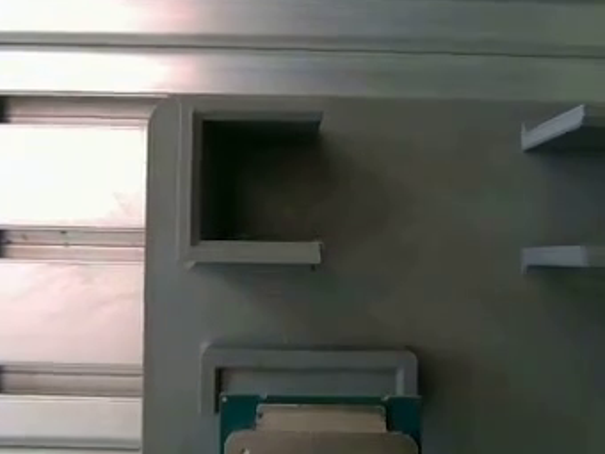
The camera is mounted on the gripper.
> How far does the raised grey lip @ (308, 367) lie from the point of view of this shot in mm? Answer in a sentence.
In camera coordinates, the raised grey lip @ (308, 367) has a depth of 189 mm.
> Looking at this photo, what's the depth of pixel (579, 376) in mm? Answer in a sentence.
Measured from the camera, pixel (579, 376) is 204 mm away.
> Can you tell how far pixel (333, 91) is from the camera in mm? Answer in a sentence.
Relative to the camera, pixel (333, 91) sits at a depth of 211 mm.
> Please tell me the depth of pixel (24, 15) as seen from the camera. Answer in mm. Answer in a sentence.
Pixel (24, 15) is at a depth of 208 mm.
